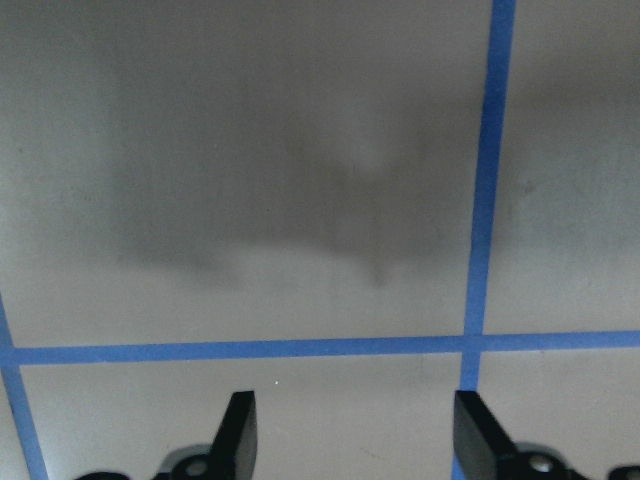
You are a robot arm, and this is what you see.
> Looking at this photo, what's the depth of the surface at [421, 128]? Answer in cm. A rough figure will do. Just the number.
21
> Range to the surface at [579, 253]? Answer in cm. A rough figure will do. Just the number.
23
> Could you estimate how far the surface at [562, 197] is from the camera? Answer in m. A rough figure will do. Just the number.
0.22
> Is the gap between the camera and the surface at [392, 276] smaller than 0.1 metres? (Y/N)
N
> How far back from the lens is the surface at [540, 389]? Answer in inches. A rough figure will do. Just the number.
10
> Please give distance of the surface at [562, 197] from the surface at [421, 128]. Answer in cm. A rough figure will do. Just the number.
8
